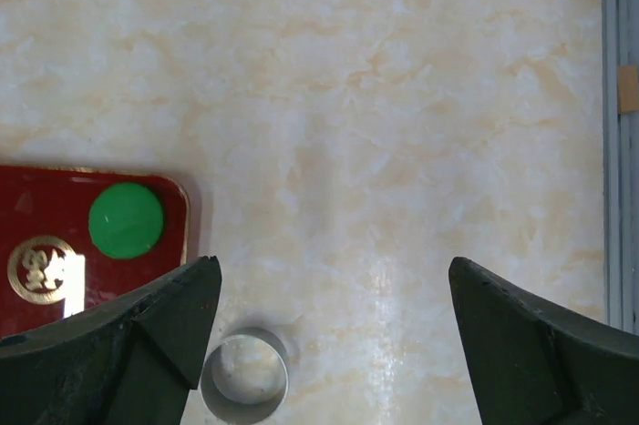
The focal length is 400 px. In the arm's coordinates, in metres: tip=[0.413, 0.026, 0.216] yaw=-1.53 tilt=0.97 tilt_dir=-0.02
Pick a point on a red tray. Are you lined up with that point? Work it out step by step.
Red tray: at (10, 184)
Spot straight below the gripper: (317, 255)
Error right in the picture ≈ -0.258 m
Error up in the picture ≈ 0.060 m
Picture right, in the arm's axes = (cos(yaw), sin(yaw)) = (cos(-1.53), sin(-1.53)) = (0.041, -0.999)
Picture up, in the arm's axes = (-sin(yaw), cos(yaw)) = (0.999, 0.041)
Move = error right * picture right + error up * picture up = -0.258 * (0.041, -0.999) + 0.060 * (0.999, 0.041) = (0.049, 0.260) m
Goal = tip + move = (0.413, 0.026) + (0.049, 0.260) = (0.462, 0.286) m
Distance to move = sqrt(0.049^2 + 0.260^2) = 0.265 m
Lined up (within 0.02 m)? 0.265 >= 0.02, so no
